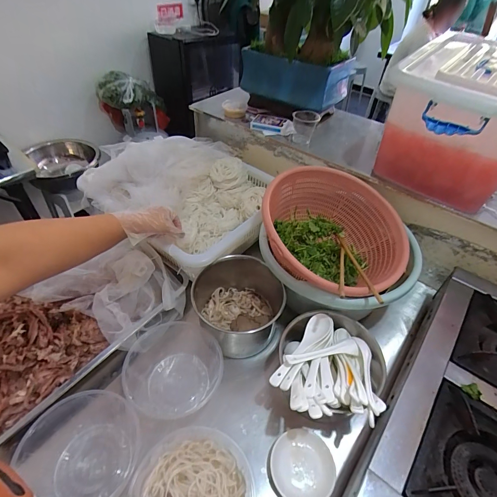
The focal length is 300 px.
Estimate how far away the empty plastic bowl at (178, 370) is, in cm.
54.8
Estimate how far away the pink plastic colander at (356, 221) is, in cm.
62.2
